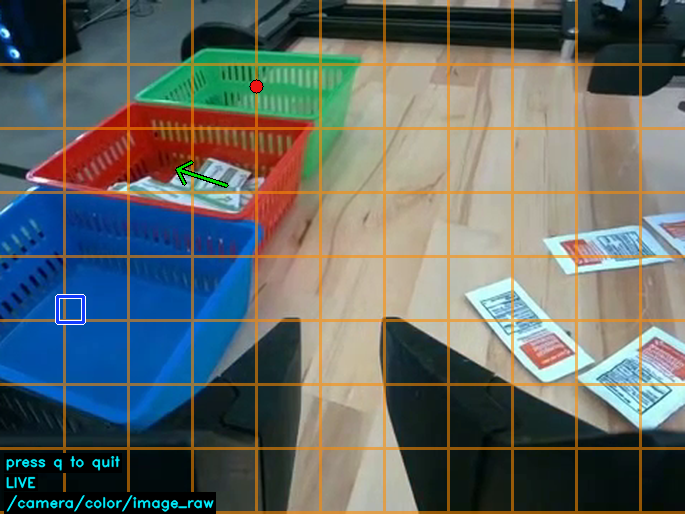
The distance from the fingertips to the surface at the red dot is 36.5 cm.
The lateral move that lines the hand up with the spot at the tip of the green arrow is 11.0 cm left.
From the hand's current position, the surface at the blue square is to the left.
